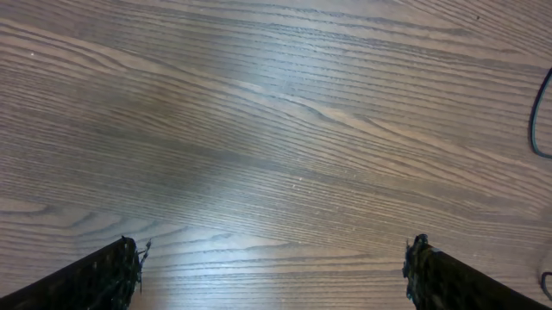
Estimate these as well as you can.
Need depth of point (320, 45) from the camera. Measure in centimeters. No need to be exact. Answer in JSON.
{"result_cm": 28}

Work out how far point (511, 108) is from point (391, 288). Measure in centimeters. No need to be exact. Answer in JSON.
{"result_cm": 28}

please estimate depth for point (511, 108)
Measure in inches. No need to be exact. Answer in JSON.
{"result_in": 13}

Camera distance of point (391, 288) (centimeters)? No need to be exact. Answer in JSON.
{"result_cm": 38}

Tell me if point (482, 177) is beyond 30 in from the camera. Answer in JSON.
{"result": false}

